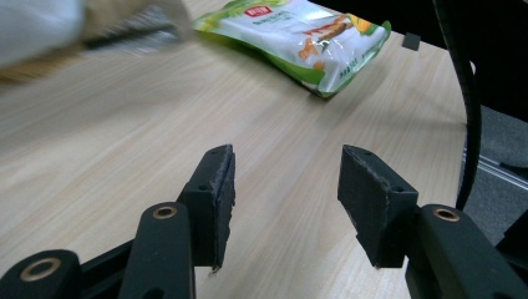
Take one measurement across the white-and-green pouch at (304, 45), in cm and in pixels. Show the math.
True size: about 19.2 cm
Endpoints: (199, 18), (367, 62)
Size in the image = sqrt((367 - 199)^2 + (62 - 18)^2) = 174 px
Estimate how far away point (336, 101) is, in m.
0.261
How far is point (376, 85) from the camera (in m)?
0.289
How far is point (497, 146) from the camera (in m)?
1.214
